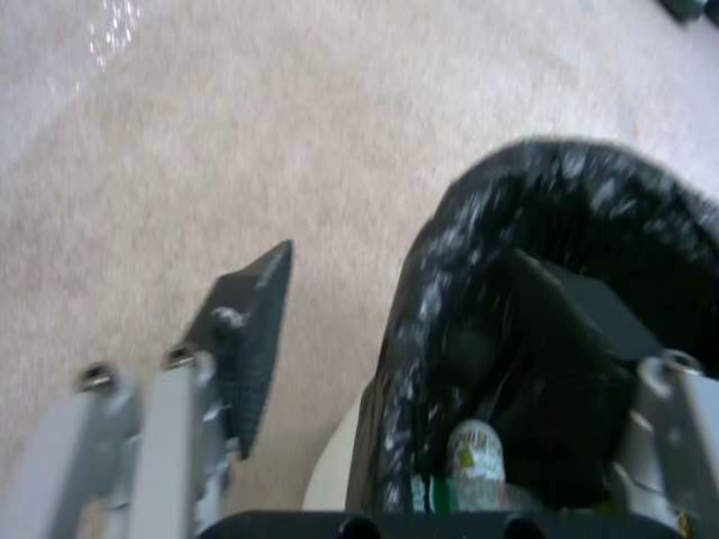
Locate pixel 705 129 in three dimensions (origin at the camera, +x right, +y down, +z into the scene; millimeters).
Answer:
(743, -229, 772)

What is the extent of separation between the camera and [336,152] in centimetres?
43.2

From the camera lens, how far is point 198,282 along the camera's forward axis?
13.00 inches

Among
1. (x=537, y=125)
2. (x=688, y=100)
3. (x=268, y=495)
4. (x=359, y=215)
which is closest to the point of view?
(x=268, y=495)

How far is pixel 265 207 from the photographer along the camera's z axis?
0.377 metres

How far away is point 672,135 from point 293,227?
78.4 cm

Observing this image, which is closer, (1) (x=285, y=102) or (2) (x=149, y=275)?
(2) (x=149, y=275)

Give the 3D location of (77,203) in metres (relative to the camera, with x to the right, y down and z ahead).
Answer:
(-0.250, -0.046, 0.324)

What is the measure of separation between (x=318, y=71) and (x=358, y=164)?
0.386ft

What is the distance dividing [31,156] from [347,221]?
11.59 inches

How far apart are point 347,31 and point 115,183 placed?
34.1 centimetres

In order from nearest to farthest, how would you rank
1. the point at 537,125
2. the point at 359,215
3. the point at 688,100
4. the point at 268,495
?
1. the point at 268,495
2. the point at 359,215
3. the point at 537,125
4. the point at 688,100

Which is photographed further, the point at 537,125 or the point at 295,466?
the point at 537,125

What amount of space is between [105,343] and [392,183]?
31.2cm

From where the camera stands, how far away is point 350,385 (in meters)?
0.338

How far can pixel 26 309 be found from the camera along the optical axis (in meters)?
0.288

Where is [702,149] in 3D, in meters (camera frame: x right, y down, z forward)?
(0.699, -0.186, 0.732)

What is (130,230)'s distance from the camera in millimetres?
330

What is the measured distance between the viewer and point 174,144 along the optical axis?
37.3cm

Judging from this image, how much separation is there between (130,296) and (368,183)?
25.6 cm

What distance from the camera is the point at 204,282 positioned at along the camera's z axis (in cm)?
33.2

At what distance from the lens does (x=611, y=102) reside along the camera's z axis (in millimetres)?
685

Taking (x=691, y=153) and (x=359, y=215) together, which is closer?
(x=359, y=215)
